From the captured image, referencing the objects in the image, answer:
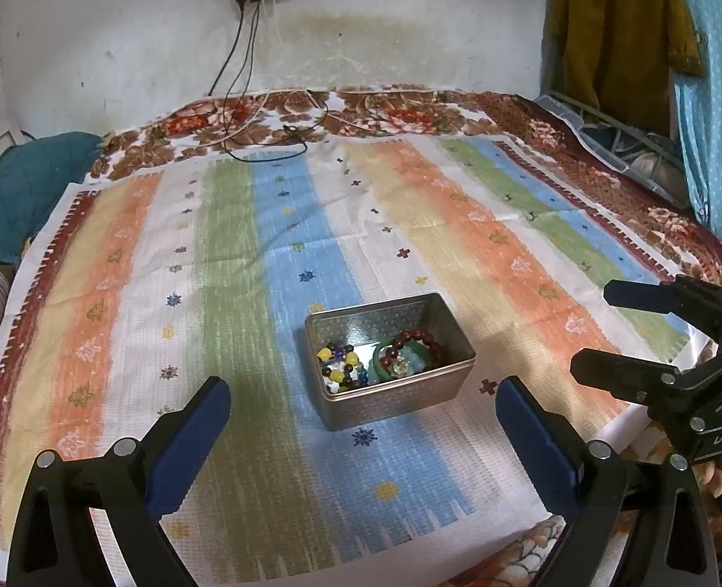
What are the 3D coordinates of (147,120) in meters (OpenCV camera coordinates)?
(-0.689, -0.553, 0.788)

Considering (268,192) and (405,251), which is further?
(268,192)

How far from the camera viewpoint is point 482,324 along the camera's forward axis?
38.6 centimetres

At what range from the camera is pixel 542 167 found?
829 mm

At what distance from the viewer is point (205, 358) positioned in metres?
0.33

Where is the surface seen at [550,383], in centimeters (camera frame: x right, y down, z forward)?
(21.6, 10.3, 32.2)

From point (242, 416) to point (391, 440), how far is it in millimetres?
143

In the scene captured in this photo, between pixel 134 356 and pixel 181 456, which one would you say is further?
pixel 134 356

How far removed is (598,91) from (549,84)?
24.9cm

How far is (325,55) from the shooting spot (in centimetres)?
84.8

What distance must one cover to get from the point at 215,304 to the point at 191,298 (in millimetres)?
38

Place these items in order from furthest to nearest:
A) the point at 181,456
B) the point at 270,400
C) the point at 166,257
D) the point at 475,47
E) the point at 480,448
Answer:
the point at 475,47, the point at 166,257, the point at 270,400, the point at 480,448, the point at 181,456

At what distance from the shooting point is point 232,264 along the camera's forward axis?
0.44 m

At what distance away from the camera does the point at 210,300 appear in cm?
39.3

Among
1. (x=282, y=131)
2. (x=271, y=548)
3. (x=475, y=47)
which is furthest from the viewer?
(x=475, y=47)

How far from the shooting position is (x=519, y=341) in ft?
1.20

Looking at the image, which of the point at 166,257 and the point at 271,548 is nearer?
the point at 271,548

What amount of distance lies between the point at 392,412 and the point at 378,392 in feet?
0.16

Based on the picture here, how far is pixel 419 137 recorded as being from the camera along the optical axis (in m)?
0.83

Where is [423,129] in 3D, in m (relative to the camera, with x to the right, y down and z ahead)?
(0.185, -0.484, 0.878)

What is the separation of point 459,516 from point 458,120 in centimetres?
104.8

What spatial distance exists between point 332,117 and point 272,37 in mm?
343

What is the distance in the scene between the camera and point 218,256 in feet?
1.49
